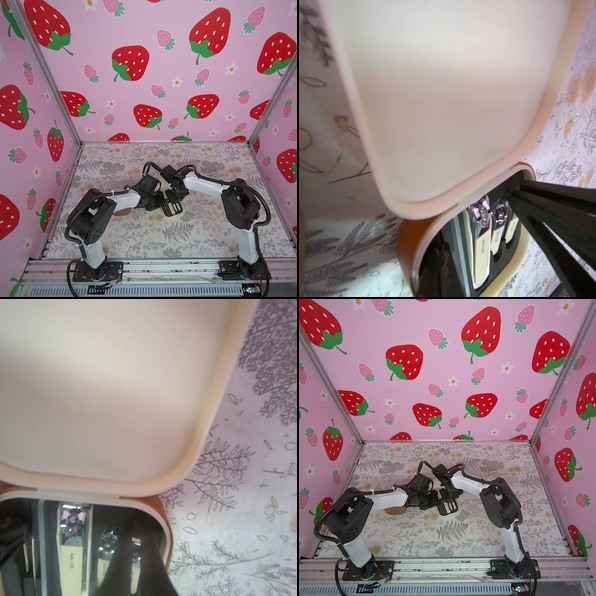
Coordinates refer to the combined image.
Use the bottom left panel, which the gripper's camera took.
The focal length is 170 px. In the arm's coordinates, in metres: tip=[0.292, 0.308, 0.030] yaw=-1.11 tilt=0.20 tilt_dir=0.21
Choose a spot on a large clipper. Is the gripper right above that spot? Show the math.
Large clipper: pixel (74, 543)
Where the gripper would land: (134, 516)
Offset right in the image ≈ -0.036 m
Offset up in the image ≈ -0.005 m
Image right, in the arm's axes = (cos(yaw), sin(yaw)) = (cos(-1.11), sin(-1.11)) = (0.445, -0.896)
Image up, in the arm's axes = (-sin(yaw), cos(yaw)) = (0.896, 0.445)
Move = offset right × image right + offset up × image up = -0.036 × (0.445, -0.896) + (-0.005) × (0.896, 0.445) = (-0.021, 0.030) m
New position = tip + move = (0.292, 0.308) + (-0.021, 0.030) = (0.271, 0.338) m
Length of the move = √((-0.021)² + 0.030²) = 0.037 m
Lined up (within 0.02 m)? 0.037 ≥ 0.02, so no
